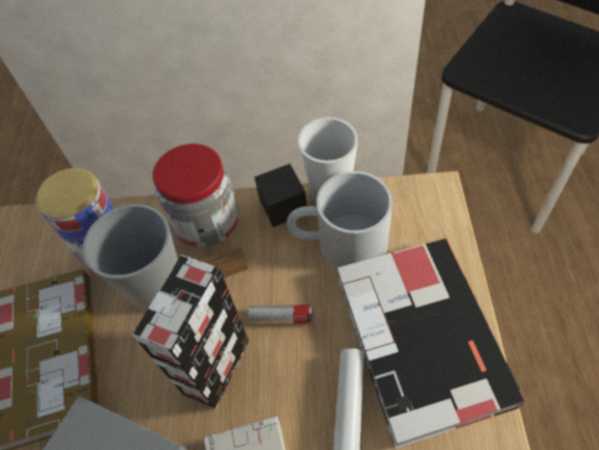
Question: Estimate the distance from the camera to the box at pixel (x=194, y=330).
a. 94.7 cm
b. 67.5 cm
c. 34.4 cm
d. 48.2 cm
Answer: d

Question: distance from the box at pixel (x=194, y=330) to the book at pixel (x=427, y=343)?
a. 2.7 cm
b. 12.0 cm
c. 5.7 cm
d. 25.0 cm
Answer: d

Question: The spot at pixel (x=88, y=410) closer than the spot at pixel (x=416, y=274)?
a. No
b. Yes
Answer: b

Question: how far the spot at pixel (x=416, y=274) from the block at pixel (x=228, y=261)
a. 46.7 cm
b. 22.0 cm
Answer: b

